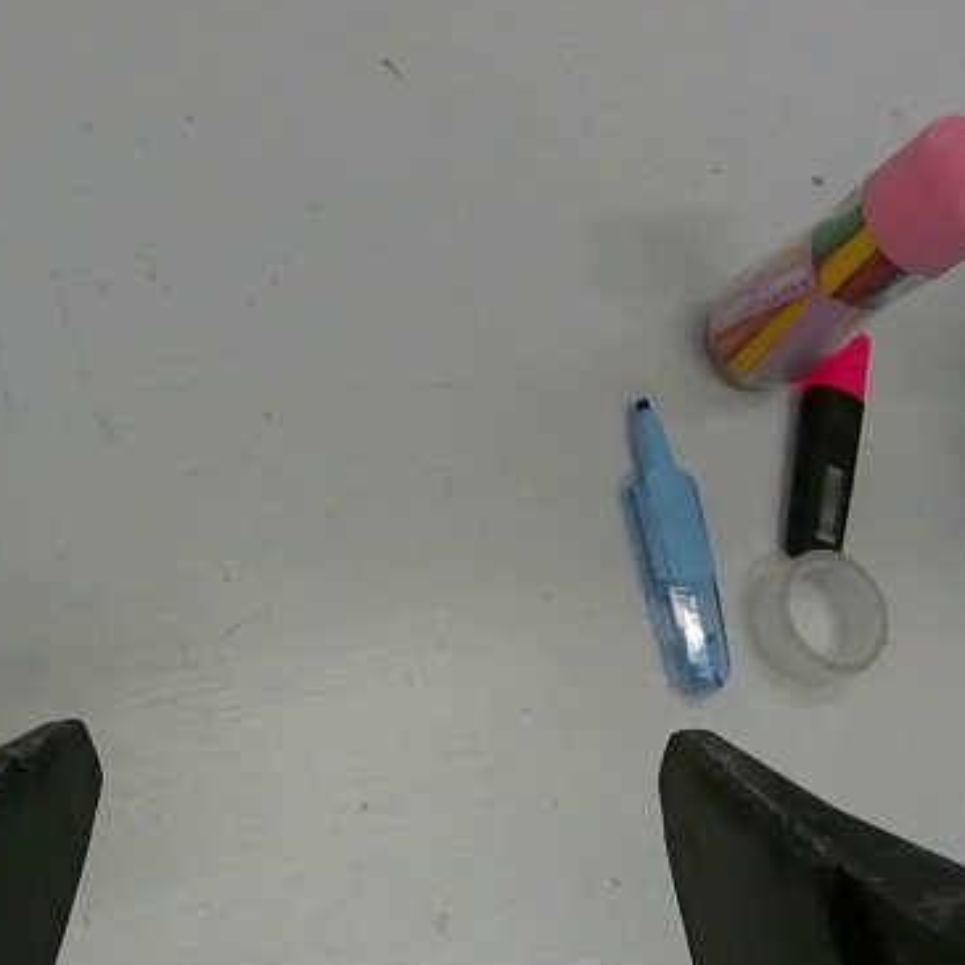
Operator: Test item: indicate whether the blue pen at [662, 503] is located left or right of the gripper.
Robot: right
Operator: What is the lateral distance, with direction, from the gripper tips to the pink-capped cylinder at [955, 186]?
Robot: right: 17.0 cm
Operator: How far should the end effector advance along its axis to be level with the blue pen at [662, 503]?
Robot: 20.4 cm
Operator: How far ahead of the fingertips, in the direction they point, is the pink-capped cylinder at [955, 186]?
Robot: 22.5 cm
